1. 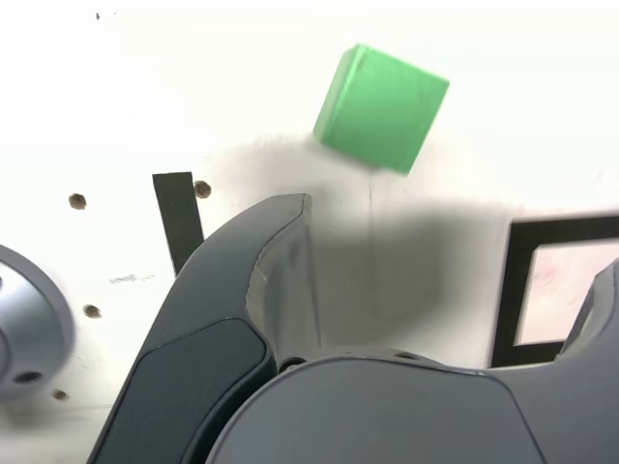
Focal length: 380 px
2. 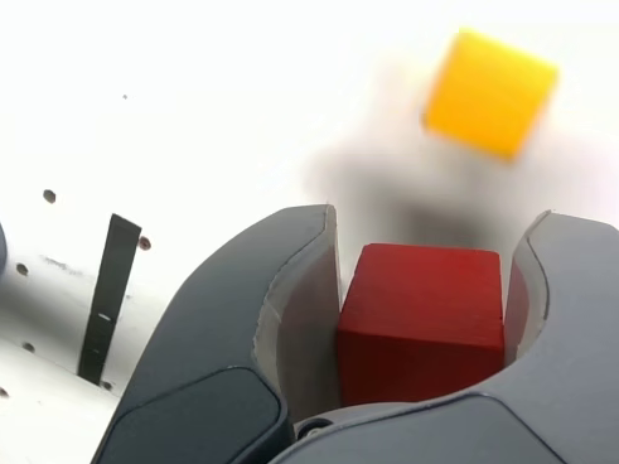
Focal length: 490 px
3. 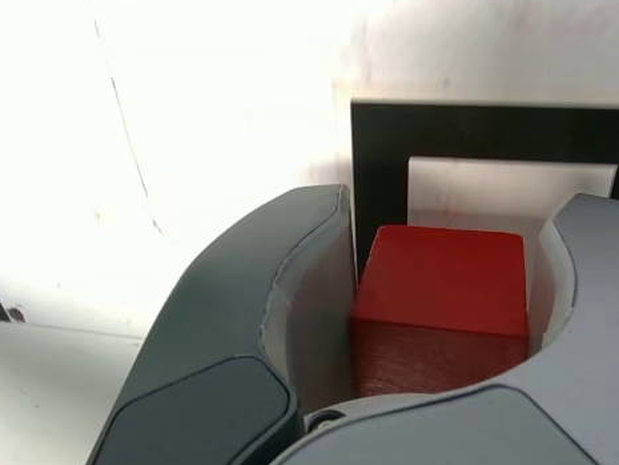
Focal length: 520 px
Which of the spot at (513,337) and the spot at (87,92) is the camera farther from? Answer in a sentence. Between the spot at (513,337) and the spot at (87,92), the object deeper in the scene is the spot at (87,92).
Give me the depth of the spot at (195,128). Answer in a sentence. The depth at the spot at (195,128) is 177 millimetres.
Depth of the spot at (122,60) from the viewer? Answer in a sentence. Judging by eye, the spot at (122,60) is 171 millimetres from the camera.
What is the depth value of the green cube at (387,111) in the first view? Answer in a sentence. The depth at the green cube at (387,111) in the first view is 146 millimetres.
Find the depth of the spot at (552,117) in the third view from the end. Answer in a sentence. The range from the camera to the spot at (552,117) in the third view from the end is 192 millimetres.
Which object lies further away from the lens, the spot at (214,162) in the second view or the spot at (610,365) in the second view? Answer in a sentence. Of the spot at (214,162) in the second view and the spot at (610,365) in the second view, the one with the larger depth is the spot at (214,162) in the second view.
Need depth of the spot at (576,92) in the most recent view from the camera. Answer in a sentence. The depth at the spot at (576,92) in the most recent view is 140 millimetres.
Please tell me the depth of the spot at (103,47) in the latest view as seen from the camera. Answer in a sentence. The depth at the spot at (103,47) in the latest view is 170 millimetres.
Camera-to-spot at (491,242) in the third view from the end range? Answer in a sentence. Seen from the camera, the spot at (491,242) in the third view from the end lies at a depth of 217 millimetres.
